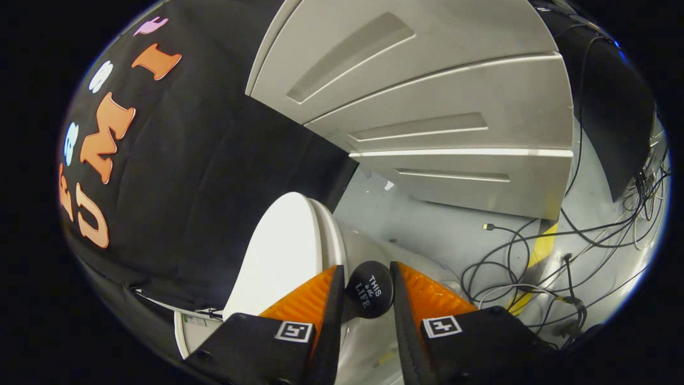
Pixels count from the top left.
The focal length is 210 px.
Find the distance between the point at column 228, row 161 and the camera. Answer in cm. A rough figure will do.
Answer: 90
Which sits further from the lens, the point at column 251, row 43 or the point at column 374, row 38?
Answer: point at column 251, row 43
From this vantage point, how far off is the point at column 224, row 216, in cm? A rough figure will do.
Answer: 97
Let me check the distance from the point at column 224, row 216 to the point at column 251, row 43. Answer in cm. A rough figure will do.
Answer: 105
